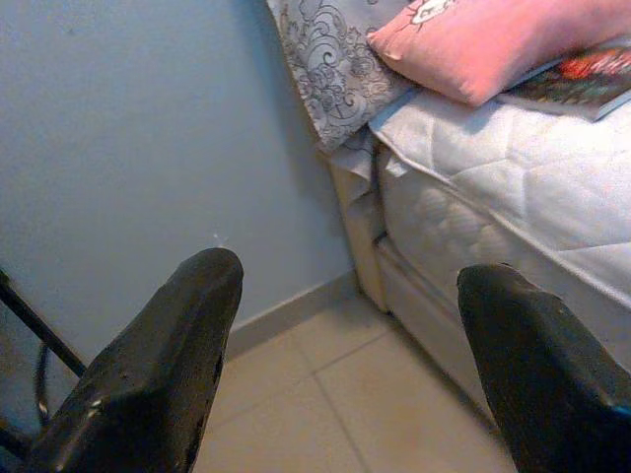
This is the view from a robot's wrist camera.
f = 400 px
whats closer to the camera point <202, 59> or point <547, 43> point <547, 43>
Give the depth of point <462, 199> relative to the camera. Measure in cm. 58.9
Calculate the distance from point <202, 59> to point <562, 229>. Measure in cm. 67.3
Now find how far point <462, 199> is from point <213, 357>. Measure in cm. 56.5
